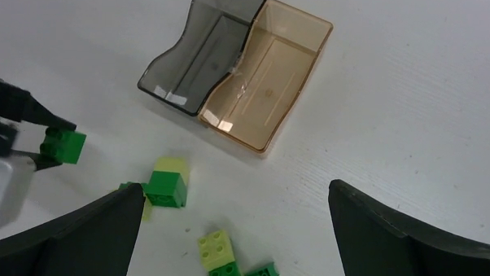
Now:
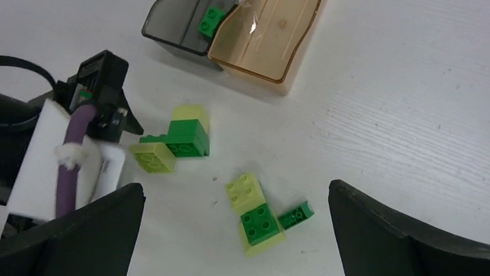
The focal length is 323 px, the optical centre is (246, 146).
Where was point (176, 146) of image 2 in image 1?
[155, 196]
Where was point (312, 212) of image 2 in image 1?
[277, 274]
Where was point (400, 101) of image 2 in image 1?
[366, 178]
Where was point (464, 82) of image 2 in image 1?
[422, 169]
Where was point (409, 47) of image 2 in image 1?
[378, 131]
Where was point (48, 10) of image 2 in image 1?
[46, 44]
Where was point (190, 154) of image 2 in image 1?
[168, 204]
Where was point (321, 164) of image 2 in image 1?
[290, 228]
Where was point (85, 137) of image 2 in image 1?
moved
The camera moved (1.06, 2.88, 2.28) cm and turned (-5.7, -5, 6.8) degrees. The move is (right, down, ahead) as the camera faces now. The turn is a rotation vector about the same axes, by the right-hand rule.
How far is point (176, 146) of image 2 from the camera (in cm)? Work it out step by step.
Same point in image 1: (155, 196)
Lens distortion: small
Corrected for the turn = (155, 196) rotated by (5.7, 5, -6.8) degrees = (190, 171)
Disparity in y = 171 - 146 = 25 px
Pixels from centre = 171 - 146 = 25 px
Depth = (focal length · move down - pixels from centre · move ahead) / disparity = (323 · 2.88 - 25 · 2.28) / 25 = (930.24 - 57) / 25 = 873.24 / 25 = 34.9 cm
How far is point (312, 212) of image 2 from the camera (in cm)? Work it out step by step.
Same point in image 1: (277, 274)
Lens distortion: small
Corrected for the turn = (277, 274) rotated by (5.7, 5, -6.8) degrees = (317, 234)
Disparity in y = 234 - 212 = 22 px
Pixels from centre = 234 - 146 = 88 px
Depth = (focal length · move down - pixels from centre · move ahead) / disparity = (323 · 2.88 - 88 · 2.28) / 22 = (930.24 - 200.64) / 22 = 729.6 / 22 = 33.2 cm
